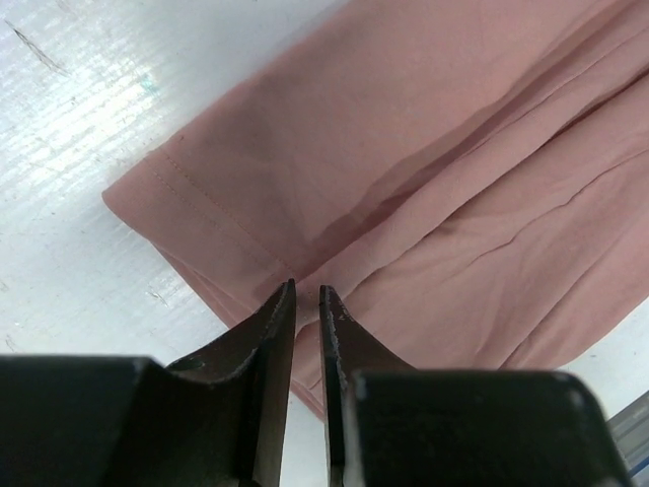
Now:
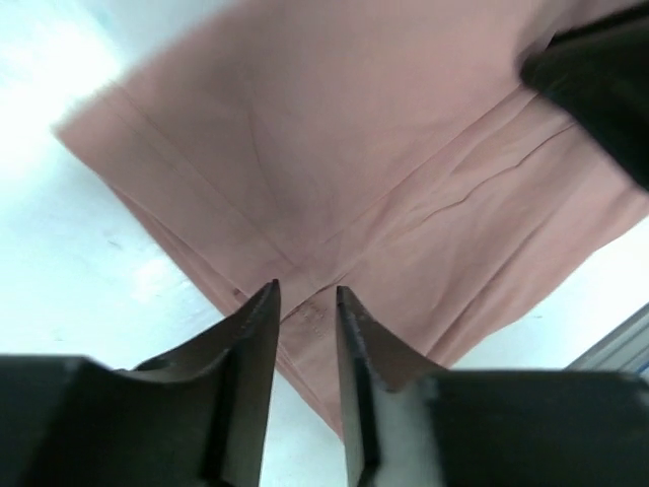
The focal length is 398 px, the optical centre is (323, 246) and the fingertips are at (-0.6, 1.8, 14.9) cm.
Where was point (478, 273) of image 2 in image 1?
[526, 315]
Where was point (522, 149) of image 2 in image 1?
[573, 186]
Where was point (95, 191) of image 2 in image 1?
[139, 249]
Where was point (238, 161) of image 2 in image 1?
[279, 212]
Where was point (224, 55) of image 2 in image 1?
[265, 112]
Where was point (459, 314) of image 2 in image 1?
[507, 357]
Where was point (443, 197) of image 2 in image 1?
[490, 239]
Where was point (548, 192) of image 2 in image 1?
[602, 229]
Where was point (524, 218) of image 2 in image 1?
[576, 257]
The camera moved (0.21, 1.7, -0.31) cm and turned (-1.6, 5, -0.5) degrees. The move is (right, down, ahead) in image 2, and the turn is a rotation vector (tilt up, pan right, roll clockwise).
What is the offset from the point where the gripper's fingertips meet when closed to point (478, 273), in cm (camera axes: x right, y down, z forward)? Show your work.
In image 1: (526, 315)
Lens distortion: small
Without the rotation = (526, 315) rotated by (1.6, -5, 0.5) degrees = (483, 303)
Parallax in y = 303 - 273 = 30 px
Pixels from centre = 303 - 246 = 57 px
Depth = (focal length × move down - pixels from centre × move ahead) / parallax = (398 × 1.7 - 57 × (-0.31)) / 30 = (676.6 - (-17.67)) / 30 = 694.27 / 30 = 23.1 cm
Right of the camera = (x - centre x) × depth / focal length = (478 - 323) × 23.1 / 398 = 9.0 cm
Down from the camera = (y - centre y) × depth / focal length = (273 - 246) × 23.1 / 398 = 1.6 cm
From the fingertips = (right, down, depth) - fingertips = (9.0, 1.6, 23.1) - (-0.6, 1.8, 14.9) = (9.6, -0.2, 8.2) cm
If I closed now, would that point be between the fingertips? no
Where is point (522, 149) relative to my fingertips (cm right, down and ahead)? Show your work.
In image 1: (573, 186)
Lens distortion: small
Without the rotation = (573, 186) rotated by (1.6, -5, 0.5) degrees = (528, 180)
Parallax in y = 180 - 149 = 31 px
Pixels from centre = 180 - 246 = -66 px
Depth = (focal length × move down - pixels from centre × move ahead) / parallax = (398 × 1.7 - (-66) × (-0.31)) / 31 = (676.6 - 20.46) / 31 = 656.14 / 31 = 21.2 cm
Right of the camera = (x - centre x) × depth / focal length = (522 - 323) × 21.2 / 398 = 10.6 cm
Down from the camera = (y - centre y) × depth / focal length = (149 - 246) × 21.2 / 398 = -5.2 cm
From the fingertips = (right, down, depth) - fingertips = (10.6, -5.2, 21.2) - (-0.6, 1.8, 14.9) = (11.2, -7.0, 6.3) cm
If I closed now, would that point be between the fingertips? no
